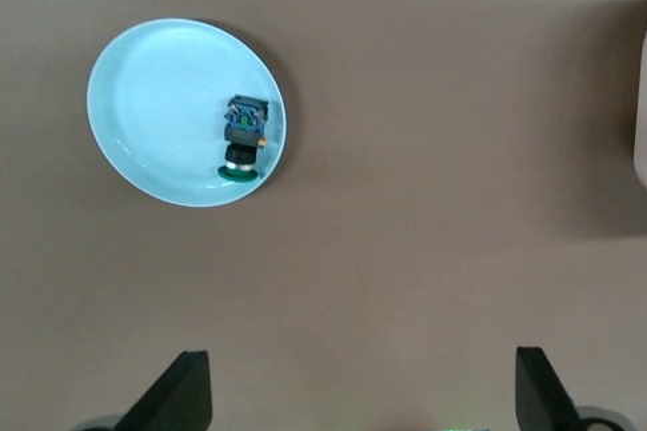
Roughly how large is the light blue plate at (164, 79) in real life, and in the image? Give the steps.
True size ≈ 18.5 cm
Opposite edges: (95, 67), (279, 159)
Apparent size = √((279 − 95)² + (159 − 67)²) = 206 px
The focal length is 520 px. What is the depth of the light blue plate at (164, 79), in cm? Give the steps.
Depth = focal length × true size / apparent size = 520 × 18.5 / 206 = 46.7 cm
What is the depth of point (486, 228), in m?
0.560
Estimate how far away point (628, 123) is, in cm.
51.9
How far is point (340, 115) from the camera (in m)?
0.509
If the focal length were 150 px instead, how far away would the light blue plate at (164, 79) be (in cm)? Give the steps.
Depth = focal length × true size / apparent size = 150 × 18.5 / 206 = 13.5 cm
